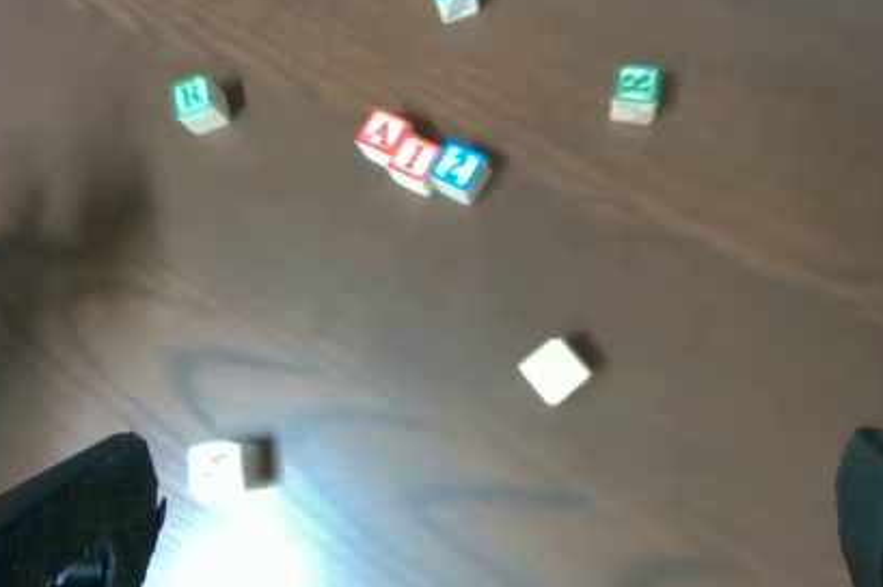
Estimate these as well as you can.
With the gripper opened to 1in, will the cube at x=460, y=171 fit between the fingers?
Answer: no
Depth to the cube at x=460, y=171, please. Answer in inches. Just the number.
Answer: 18.9
